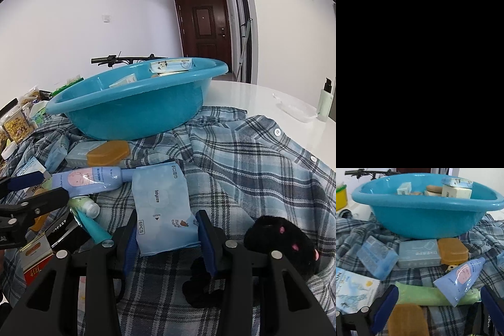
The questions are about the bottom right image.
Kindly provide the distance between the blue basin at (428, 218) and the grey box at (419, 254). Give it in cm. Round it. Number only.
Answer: 5
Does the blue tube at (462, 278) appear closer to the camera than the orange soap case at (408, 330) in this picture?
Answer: No.
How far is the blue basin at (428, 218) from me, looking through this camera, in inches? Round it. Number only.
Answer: 6
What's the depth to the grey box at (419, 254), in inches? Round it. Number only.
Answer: 7
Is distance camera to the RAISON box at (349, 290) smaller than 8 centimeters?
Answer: No.
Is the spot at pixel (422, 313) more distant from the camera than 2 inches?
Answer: Yes.
